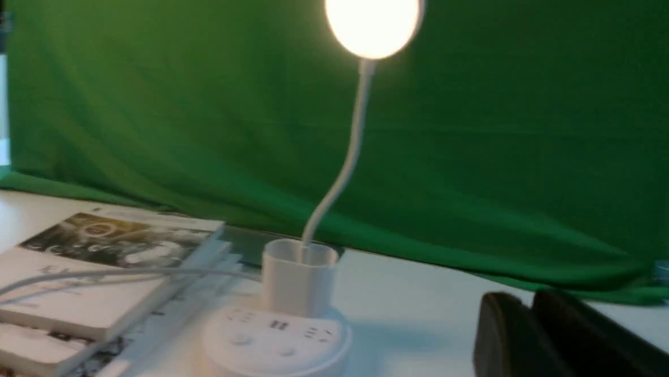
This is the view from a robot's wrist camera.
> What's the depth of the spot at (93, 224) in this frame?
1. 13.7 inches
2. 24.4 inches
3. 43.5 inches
2
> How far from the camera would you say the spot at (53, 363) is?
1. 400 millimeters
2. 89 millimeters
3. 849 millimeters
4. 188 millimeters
1
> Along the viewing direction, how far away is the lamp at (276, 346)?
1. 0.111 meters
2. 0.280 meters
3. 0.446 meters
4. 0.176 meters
3
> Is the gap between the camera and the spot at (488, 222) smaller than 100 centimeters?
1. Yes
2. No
1
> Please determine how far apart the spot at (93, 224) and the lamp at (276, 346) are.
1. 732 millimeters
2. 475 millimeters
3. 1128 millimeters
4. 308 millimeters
4
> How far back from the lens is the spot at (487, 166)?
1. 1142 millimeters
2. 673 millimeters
2
